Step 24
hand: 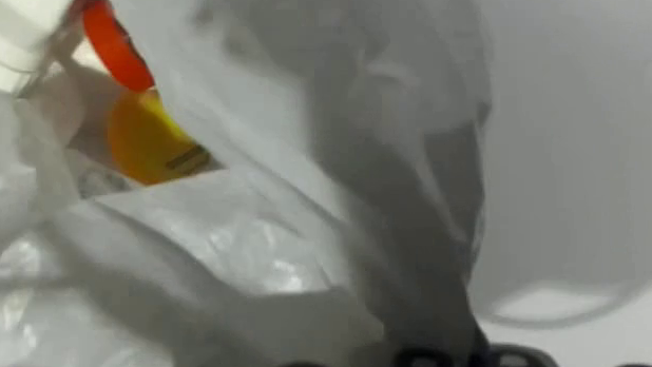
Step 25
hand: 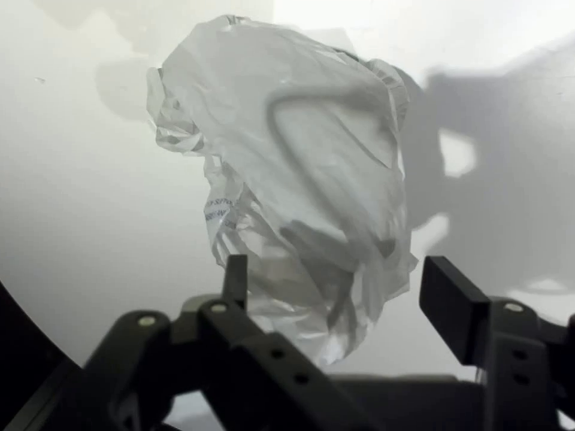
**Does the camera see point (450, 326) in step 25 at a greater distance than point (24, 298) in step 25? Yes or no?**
No.

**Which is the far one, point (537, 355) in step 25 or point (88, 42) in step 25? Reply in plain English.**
In terms of distance to the camera, between point (537, 355) in step 25 and point (88, 42) in step 25 the larger belongs to point (88, 42) in step 25.

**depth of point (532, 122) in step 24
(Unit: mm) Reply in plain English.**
Along the camera's viewing axis, point (532, 122) in step 24 is 402mm out.

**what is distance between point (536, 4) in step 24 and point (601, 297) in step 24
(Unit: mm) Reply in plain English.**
The actual distance between point (536, 4) in step 24 and point (601, 297) in step 24 is close to 185mm.

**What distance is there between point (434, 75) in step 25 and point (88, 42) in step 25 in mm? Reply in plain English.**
Point (434, 75) in step 25 and point (88, 42) in step 25 sit about 383mm from each other.

